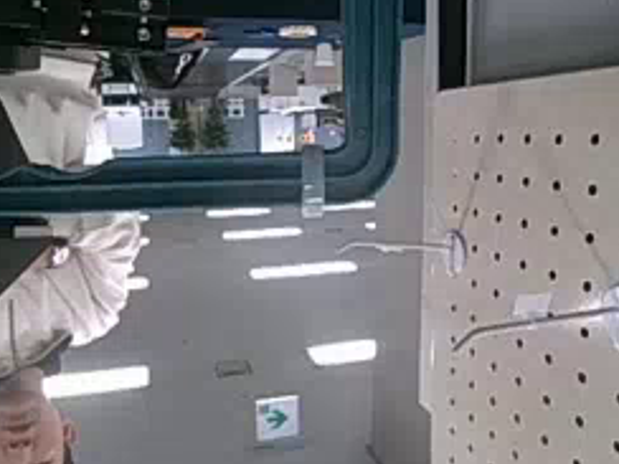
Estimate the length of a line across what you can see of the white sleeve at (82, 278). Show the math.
Physical size ≈ 13.6 cm
Opposite edges: (49, 278), (125, 278)
Size in pixels = 125 - 49 = 76 px
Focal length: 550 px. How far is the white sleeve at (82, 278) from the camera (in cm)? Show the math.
Depth = focal length * physical size / size in pixels = 550 * 13.6 / 76 = 98.4 cm
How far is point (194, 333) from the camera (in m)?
3.599
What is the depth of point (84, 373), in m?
3.361
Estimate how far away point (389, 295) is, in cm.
338.4
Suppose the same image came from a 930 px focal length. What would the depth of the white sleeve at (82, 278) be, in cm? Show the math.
Depth = focal length * physical size / size in pixels = 930 * 13.6 / 76 = 166.4 cm
